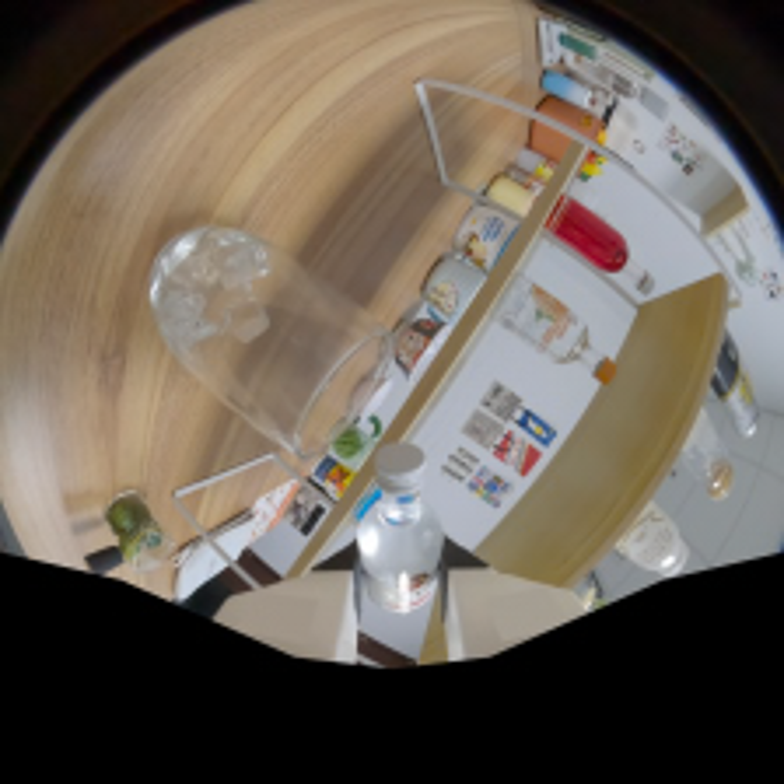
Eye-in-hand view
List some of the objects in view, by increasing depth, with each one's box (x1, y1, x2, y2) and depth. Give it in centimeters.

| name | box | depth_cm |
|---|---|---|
| glass with ice | [150, 228, 392, 458] | 9.1 |
| red liquid bottle | [546, 196, 654, 294] | 16.1 |
| food can | [452, 206, 518, 273] | 50.0 |

